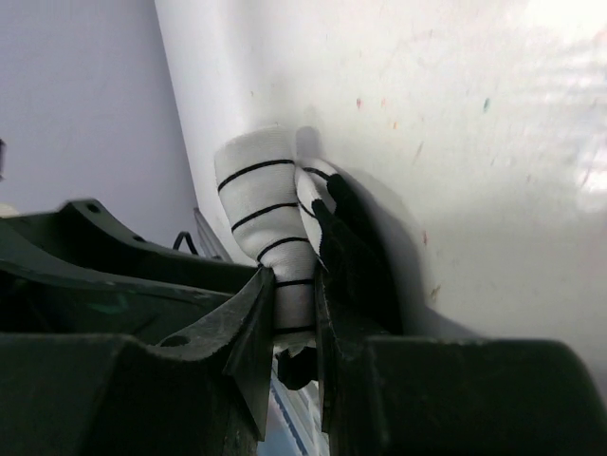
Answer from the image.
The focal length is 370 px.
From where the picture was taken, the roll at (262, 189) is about 13.4 centimetres away.
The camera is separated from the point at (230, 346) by 7.1 centimetres.
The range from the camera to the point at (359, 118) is 10.4 centimetres.
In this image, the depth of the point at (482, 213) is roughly 7.3 centimetres.
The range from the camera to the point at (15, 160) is 54.7 centimetres.
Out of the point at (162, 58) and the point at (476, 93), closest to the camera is the point at (476, 93).
